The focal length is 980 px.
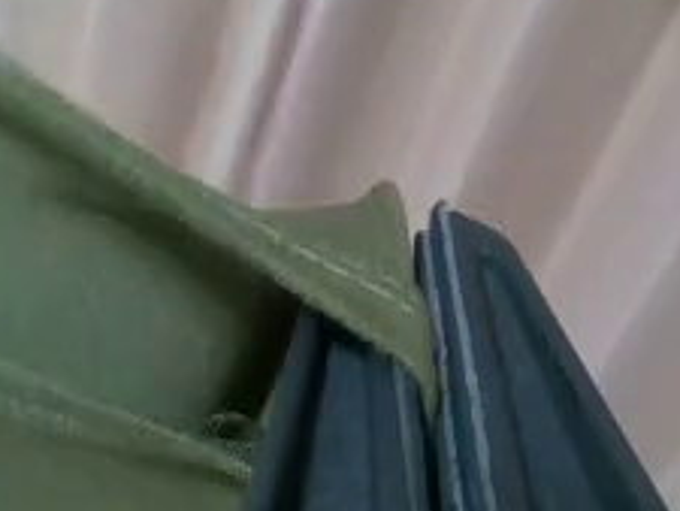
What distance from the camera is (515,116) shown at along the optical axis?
0.796 metres

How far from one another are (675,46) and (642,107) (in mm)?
51

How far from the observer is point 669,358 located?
80.0 cm

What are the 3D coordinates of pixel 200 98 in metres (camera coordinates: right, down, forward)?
(-0.133, -0.150, 0.959)

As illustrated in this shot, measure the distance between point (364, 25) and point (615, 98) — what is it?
221 millimetres

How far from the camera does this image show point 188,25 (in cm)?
93.8

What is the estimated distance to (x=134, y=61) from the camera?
0.990 metres

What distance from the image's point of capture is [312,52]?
0.874 m

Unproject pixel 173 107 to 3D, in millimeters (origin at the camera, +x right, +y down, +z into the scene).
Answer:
(-163, -145, 985)

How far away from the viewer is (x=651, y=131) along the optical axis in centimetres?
74.0

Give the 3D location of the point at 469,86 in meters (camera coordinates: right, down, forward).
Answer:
(0.107, -0.136, 0.806)

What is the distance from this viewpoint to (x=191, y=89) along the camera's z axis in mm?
963

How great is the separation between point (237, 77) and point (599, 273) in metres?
0.376

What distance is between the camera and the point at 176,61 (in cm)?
96.2

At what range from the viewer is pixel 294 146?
92.3cm
